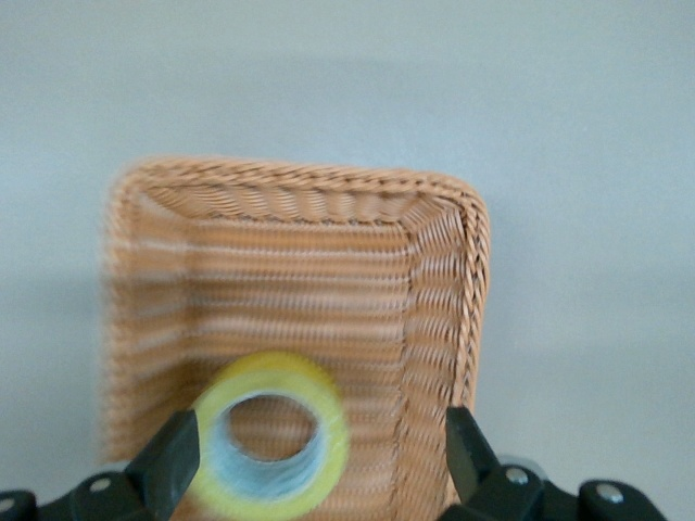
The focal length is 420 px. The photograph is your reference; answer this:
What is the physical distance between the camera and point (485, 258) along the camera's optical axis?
266 mm

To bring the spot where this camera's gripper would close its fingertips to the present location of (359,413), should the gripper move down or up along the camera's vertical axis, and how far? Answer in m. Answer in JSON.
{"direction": "down", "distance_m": 0.058}

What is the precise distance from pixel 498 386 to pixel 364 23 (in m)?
0.298

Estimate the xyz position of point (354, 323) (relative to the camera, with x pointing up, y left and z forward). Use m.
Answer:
(-0.047, -0.003, 0.321)

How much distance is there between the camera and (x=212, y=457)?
0.295m

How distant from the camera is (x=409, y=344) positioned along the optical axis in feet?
1.048

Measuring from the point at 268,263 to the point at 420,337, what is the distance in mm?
125

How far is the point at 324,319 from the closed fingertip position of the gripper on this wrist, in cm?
15.6

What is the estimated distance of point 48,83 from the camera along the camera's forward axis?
287 mm

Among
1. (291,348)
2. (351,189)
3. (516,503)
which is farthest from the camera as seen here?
(291,348)

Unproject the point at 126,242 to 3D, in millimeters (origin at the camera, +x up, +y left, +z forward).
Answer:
(12, 141, 263)

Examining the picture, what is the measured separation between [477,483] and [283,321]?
222 millimetres

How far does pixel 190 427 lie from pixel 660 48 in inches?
16.27

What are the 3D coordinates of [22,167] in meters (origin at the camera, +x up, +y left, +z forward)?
(0.066, 0.228, 0.289)

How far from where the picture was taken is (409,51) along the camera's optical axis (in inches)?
12.17

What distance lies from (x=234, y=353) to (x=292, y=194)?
0.429 ft

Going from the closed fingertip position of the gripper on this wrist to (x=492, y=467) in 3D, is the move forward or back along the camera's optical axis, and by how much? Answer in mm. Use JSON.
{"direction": "back", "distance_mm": 52}

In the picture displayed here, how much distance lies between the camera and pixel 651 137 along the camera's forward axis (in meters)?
0.330

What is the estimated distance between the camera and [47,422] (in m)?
0.303

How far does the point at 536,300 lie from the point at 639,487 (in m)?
0.190

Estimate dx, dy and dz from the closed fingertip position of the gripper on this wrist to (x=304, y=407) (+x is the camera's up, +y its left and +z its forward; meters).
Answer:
(-0.053, 0.025, 0.162)

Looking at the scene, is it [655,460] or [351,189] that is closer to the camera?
[351,189]

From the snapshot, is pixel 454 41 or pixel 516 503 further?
pixel 454 41

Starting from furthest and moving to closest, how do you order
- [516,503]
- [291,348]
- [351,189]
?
[291,348] > [351,189] > [516,503]

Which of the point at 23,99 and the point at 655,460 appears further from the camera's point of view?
the point at 655,460

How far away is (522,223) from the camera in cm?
32.8

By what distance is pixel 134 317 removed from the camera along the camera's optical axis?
27.2cm
